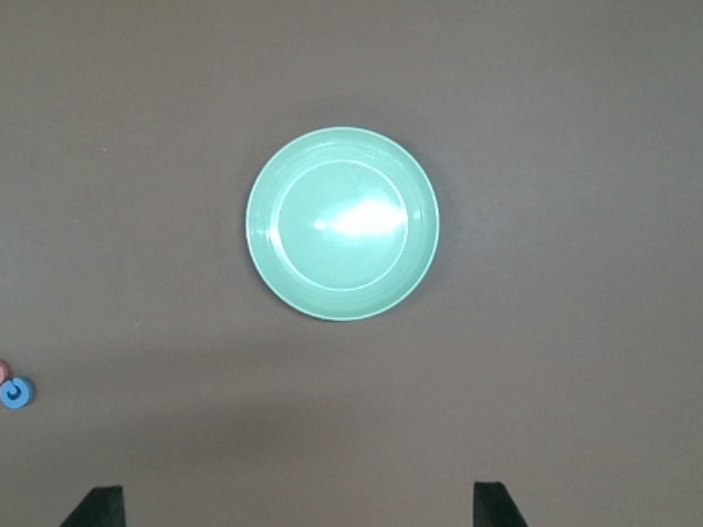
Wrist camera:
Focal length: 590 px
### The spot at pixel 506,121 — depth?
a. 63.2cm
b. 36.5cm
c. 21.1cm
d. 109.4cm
a

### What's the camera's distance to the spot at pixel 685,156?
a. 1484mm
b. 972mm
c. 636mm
c

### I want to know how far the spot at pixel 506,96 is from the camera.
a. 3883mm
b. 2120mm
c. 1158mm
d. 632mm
d

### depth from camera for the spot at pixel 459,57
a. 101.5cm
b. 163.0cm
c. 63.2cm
c

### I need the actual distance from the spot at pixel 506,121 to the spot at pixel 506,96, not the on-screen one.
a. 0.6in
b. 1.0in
b

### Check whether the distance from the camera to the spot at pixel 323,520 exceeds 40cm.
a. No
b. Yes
b

